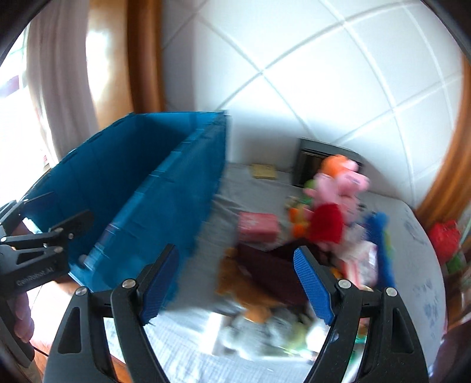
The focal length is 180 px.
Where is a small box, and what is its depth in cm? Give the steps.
Location: (255, 226)
Edge pixels: (238, 226), (279, 229)
Apparent size = sqrt((279 - 238)**2 + (229 - 226)**2) = 41 px
Physical size ~ 11.9 cm
Distance = focal length * physical size / apparent size = 180 * 11.9 / 41 = 52.2 cm
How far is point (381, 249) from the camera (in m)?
0.328
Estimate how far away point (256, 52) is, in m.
0.522
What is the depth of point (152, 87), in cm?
59.3
